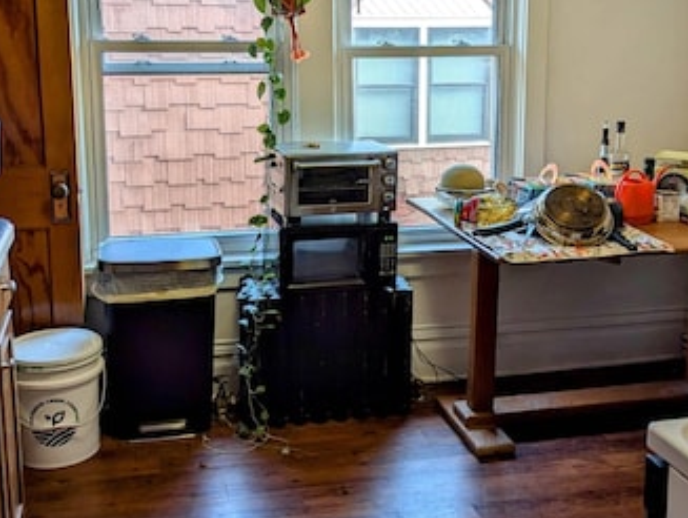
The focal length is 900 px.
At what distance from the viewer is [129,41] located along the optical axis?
3.20m

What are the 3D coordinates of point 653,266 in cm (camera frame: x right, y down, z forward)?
(134, 3, 388)

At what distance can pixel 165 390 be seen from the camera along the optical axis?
319 centimetres

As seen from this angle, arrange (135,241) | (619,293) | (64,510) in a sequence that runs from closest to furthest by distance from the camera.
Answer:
(64,510) → (135,241) → (619,293)

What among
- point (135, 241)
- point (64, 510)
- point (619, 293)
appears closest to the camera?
point (64, 510)

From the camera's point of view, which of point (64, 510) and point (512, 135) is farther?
point (512, 135)

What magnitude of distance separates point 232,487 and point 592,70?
215 cm

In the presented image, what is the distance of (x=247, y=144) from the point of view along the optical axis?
3.42m

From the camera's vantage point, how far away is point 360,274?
3280mm

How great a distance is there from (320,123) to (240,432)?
118 cm

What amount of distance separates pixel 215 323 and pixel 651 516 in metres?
2.30

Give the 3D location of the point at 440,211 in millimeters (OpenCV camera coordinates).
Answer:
(354, -176, 3267)

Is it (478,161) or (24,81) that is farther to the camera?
(478,161)

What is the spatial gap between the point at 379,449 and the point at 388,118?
1283 millimetres

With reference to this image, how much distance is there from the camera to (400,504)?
2.81 meters

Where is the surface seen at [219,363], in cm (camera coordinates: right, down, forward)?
(-48, 40, 351)

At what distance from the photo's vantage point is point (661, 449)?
4.23ft

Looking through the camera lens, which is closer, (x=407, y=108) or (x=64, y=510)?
(x=64, y=510)

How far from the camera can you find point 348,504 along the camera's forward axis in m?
2.81

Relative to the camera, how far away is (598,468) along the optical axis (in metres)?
3.05

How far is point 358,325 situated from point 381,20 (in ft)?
3.91

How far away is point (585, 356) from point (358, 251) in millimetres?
1263

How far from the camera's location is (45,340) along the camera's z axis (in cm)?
298
